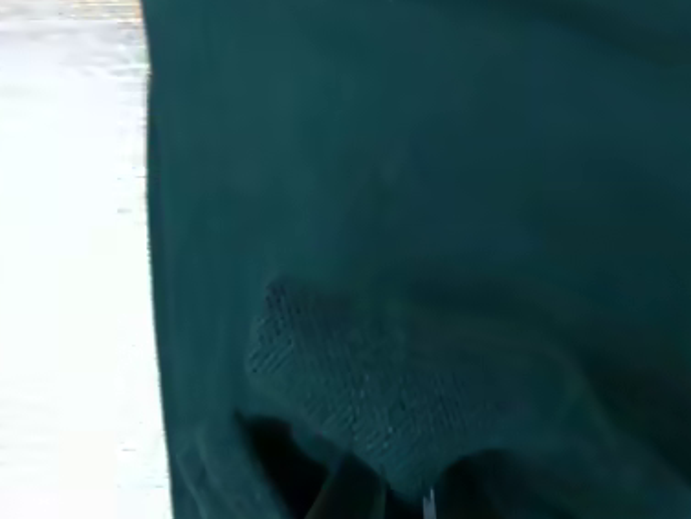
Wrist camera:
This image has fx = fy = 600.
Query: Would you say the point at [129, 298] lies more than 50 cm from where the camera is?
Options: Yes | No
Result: No
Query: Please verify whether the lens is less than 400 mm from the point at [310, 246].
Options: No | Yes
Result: Yes
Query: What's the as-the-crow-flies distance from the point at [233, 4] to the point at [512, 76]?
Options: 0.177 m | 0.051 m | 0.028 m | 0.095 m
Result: 0.095 m
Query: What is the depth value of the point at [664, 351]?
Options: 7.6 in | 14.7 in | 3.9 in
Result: 7.6 in
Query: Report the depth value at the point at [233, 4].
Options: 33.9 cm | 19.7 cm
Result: 19.7 cm
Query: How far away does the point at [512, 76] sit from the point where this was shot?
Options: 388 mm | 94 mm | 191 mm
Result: 191 mm
